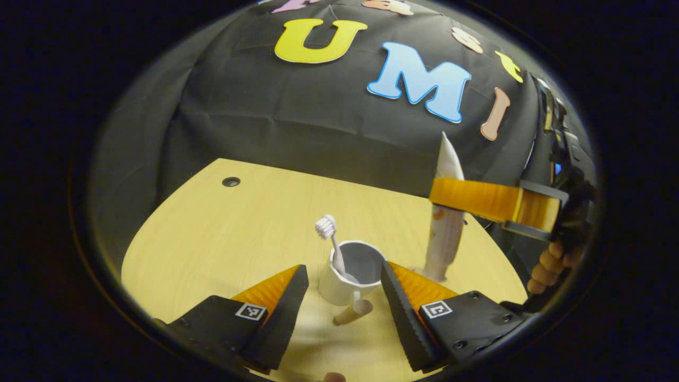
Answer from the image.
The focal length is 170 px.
Input: What's the depth of the spot at (469, 233) in this frame, in inches? Roughly is fine. Leave out the unit.
Output: 20
Input: Am I right that the spot at (405, 286) is closer to the camera than the spot at (294, 180), or not? (yes/no)
Output: Yes
Input: Find the depth of the spot at (392, 295). (Unit: inches) Roughly is fine. Leave out the unit.
Output: 4
Input: Hey, which is nearer the camera, the spot at (228, 160) or the spot at (449, 288)?
Output: spot at (449, 288)
Input: How far is the spot at (469, 233) to the spot at (405, 286), in inches? Roughly is fine. Leave out the unit.
Output: 25
